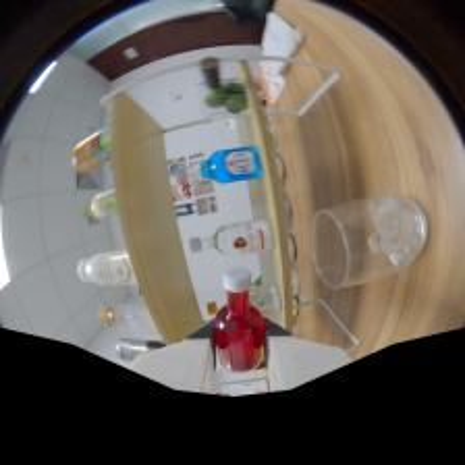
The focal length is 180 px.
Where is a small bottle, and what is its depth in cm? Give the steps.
Position in the image: (248, 235)
Endpoints: (229, 225), (233, 254)
Size in pixels = √((233 - 229)² + (254 - 225)²) = 29 px
Actual size ≈ 3.3 cm
Depth = focal length · actual size / size in pixels = 180 · 3.3 / 29 = 20.5 cm
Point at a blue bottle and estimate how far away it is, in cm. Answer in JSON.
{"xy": [243, 162], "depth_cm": 18.3}
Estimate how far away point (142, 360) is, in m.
0.06
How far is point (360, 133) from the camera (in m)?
0.18
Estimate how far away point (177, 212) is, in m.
2.00
